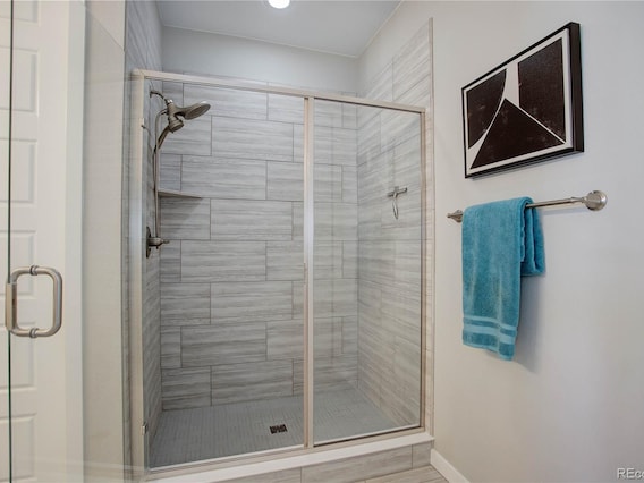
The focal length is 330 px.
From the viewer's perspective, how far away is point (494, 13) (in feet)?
4.48

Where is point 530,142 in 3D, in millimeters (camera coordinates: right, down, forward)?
(749, -357, 1175)

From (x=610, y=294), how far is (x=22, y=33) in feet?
5.81

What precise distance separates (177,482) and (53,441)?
63 cm

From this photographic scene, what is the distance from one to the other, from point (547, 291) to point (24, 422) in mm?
1643

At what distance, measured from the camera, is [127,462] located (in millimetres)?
1412

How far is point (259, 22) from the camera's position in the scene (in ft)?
7.64

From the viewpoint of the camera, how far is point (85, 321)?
1.16m

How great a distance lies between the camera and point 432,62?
179cm

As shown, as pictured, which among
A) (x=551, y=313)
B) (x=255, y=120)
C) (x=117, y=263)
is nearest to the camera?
(x=551, y=313)

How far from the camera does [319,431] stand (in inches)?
66.7

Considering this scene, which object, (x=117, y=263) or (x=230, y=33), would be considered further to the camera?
(x=230, y=33)

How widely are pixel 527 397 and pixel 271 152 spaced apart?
162cm

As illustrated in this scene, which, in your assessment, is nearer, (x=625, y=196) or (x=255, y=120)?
(x=625, y=196)

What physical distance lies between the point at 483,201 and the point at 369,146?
682 millimetres

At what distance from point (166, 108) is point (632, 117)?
186 cm

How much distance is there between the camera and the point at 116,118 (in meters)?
1.38

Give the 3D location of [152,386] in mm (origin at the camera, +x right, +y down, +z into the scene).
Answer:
(-893, 763, 1761)

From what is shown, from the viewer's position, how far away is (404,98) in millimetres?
2048

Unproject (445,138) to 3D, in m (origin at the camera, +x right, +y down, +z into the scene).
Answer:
(0.63, -0.53, 1.69)

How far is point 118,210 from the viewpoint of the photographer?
1370 millimetres

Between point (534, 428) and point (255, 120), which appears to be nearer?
point (534, 428)

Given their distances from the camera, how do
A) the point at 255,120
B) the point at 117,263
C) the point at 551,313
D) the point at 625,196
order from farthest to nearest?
1. the point at 255,120
2. the point at 117,263
3. the point at 551,313
4. the point at 625,196
